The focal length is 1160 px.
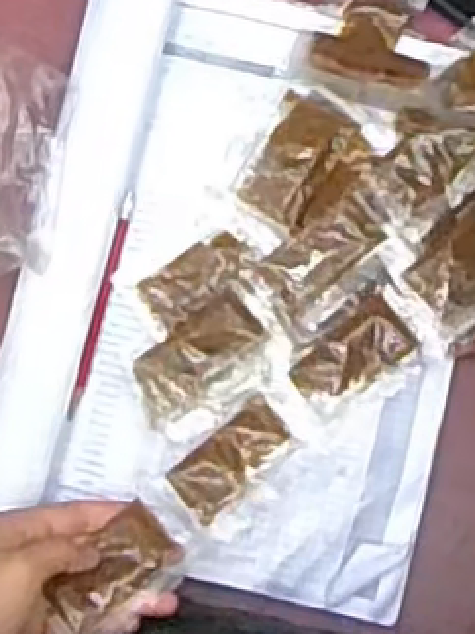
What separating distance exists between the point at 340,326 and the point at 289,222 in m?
0.06

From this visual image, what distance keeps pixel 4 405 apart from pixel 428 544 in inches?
8.91

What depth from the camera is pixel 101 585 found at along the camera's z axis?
54.1 cm

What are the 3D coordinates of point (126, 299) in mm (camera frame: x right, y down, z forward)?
(-57, -9, 593)

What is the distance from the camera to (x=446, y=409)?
1.947 feet

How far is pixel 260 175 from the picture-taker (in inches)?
22.95

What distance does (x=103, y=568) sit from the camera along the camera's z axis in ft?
1.78

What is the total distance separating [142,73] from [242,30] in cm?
6.0

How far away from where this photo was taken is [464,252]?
59.2 cm

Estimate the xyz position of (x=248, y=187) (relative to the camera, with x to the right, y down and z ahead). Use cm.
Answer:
(0.5, -6.6, 58.6)

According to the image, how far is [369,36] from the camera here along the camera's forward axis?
1.982 ft

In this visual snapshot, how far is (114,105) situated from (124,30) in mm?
41

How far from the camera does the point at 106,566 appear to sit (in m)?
0.54

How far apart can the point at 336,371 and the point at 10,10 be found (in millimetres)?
261

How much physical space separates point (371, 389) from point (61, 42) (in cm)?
24.6

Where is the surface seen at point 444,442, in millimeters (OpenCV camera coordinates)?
(106, 64, 595)

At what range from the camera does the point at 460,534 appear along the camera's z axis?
0.60 m

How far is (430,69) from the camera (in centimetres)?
59.4
